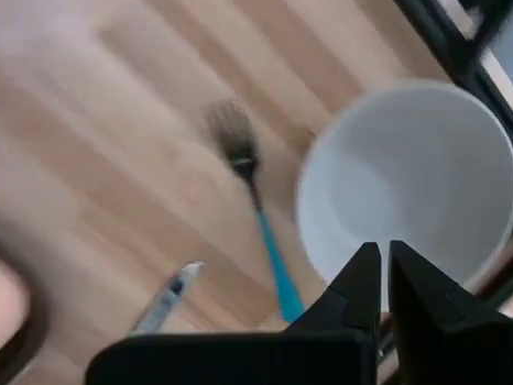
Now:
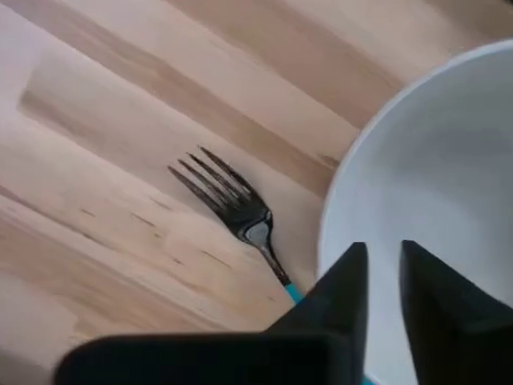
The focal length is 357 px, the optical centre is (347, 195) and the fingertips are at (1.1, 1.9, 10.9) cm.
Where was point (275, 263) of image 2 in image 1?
[254, 196]
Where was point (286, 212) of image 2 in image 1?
[271, 161]
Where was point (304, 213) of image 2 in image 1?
[283, 166]
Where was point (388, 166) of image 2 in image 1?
[347, 148]
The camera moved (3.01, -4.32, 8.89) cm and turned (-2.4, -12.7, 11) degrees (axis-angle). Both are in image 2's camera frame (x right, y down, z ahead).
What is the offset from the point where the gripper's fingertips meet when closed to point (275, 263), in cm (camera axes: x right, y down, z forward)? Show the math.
In image 1: (254, 196)
Lens distortion: small
With the camera's turn undone = (254, 196) rotated by (2.4, 12.7, -11) degrees = (335, 191)
Shift in y = 191 - 263 = -72 px
Pixels from centre = 191 - 195 = -4 px
Depth = (focal length × move down - pixels from centre × move ahead) / shift = (357 × (-4.32) - (-4) × 8.89) / (-72) = (-1542.24 - (-35.56)) / (-72) = -1506.68 / (-72) = 20.9 cm
Right of the camera = (x - centre x) × depth / focal length = (275 - 347) × 20.9 / 357 = -4.2 cm
Down from the camera = (y - centre y) × depth / focal length = (263 - 195) × 20.9 / 357 = 4.0 cm
Offset = (right, down, depth) - fingertips = (-4.2, 4.0, 20.9) - (1.1, 1.9, 10.9) = (-5.3, 2.1, 10.0) cm
Would the fingertips close on that exact spot? no
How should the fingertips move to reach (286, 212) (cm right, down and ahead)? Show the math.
In image 1: (271, 161)
Lens distortion: small
With the camera's turn undone = (271, 161) rotated by (2.4, 12.7, -11) degrees = (344, 154)
Shift in x = 344 - 286 = 58 px
Pixels from centre = 344 - 347 = -3 px
Depth = (focal length × move right - pixels from centre × move ahead) / shift = (357 × 3.01 - (-3) × 8.89) / 58 = (1074.57 - (-26.67)) / 58 = 1101.24 / 58 = 19.0 cm
Right of the camera = (x - centre x) × depth / focal length = (286 - 347) × 19.0 / 357 = -3.2 cm
Down from the camera = (y - centre y) × depth / focal length = (212 - 195) × 19.0 / 357 = 0.9 cm
Offset = (right, down, depth) - fingertips = (-3.2, 0.9, 19.0) - (1.1, 1.9, 10.9) = (-4.3, -1.0, 8.1) cm
Would the fingertips close on that exact spot? no
